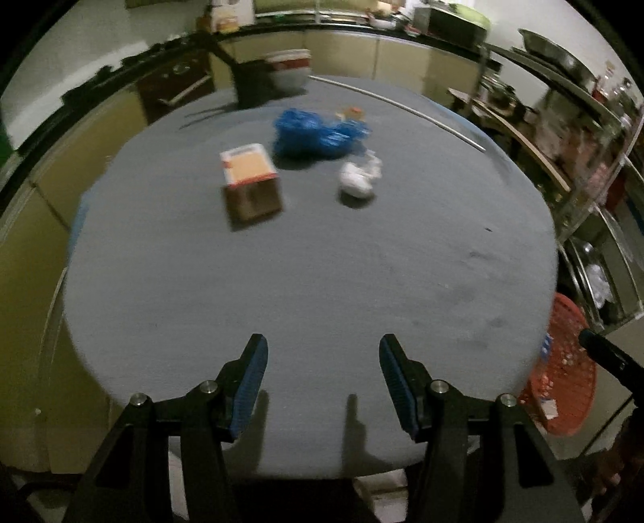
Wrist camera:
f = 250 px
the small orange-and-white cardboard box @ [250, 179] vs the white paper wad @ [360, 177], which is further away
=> the white paper wad
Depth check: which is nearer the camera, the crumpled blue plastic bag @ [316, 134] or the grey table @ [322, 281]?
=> the grey table
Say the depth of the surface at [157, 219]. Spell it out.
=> two hundred forty-four millimetres
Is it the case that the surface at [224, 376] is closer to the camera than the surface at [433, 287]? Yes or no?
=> yes
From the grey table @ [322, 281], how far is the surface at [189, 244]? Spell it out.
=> one hundred forty-one millimetres
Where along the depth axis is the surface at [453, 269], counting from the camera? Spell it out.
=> two hundred sixteen millimetres
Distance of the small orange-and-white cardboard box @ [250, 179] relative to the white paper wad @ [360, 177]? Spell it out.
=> one hundred thirteen millimetres
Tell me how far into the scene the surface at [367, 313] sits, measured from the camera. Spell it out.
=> one hundred ninety-five millimetres
